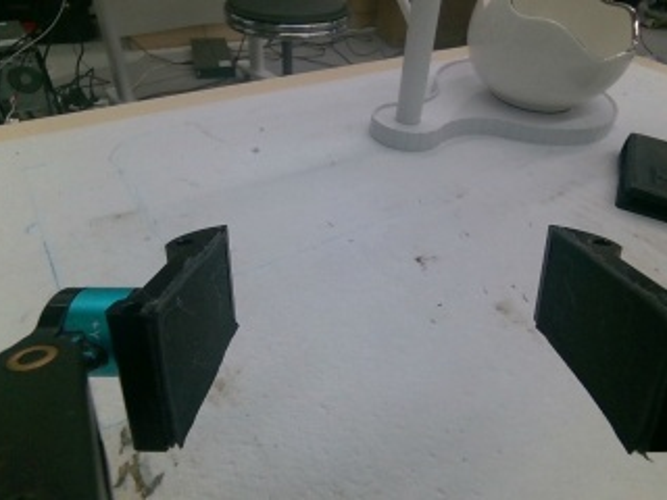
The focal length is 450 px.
### The spot at pixel (x=634, y=103) and the spot at pixel (x=294, y=271): which one is nearer to the camera?
Of the spot at pixel (x=634, y=103) and the spot at pixel (x=294, y=271), the camera is closer to the spot at pixel (x=294, y=271).

### State how much farther from the camera the spot at pixel (x=334, y=459) is than the spot at pixel (x=78, y=413). Round it.
Seen from the camera, the spot at pixel (x=334, y=459) lies further off than the spot at pixel (x=78, y=413) by about 11 centimetres.

### Let me know the depth of the spot at pixel (x=488, y=282). Round it.
The spot at pixel (x=488, y=282) is at a depth of 24 centimetres.

### Let me know the depth of the spot at pixel (x=63, y=144). Round it.
The spot at pixel (x=63, y=144) appears at a camera distance of 33 centimetres.

### What's the 3D distance the spot at pixel (x=605, y=328) to the spot at pixel (x=634, y=103)? Round it.
Between the spot at pixel (x=605, y=328) and the spot at pixel (x=634, y=103), the distance is 48 centimetres.

### So how far away from us is the spot at pixel (x=605, y=328) in this picture? Round it.
The camera's distance to the spot at pixel (x=605, y=328) comes out to 8 centimetres.

